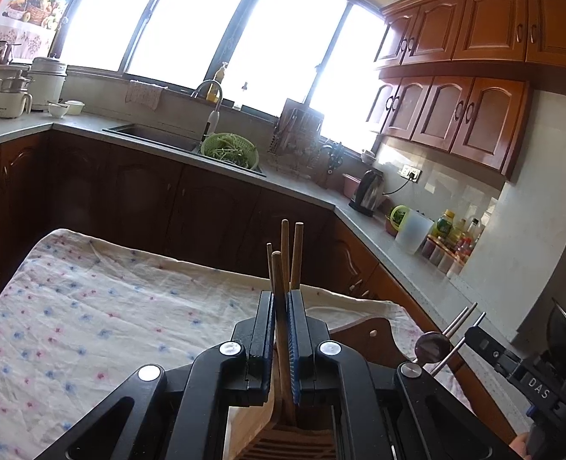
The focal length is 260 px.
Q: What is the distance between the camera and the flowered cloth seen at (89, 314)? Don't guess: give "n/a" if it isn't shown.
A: around 0.263m
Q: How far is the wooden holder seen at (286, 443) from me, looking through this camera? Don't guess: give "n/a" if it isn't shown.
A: around 0.150m
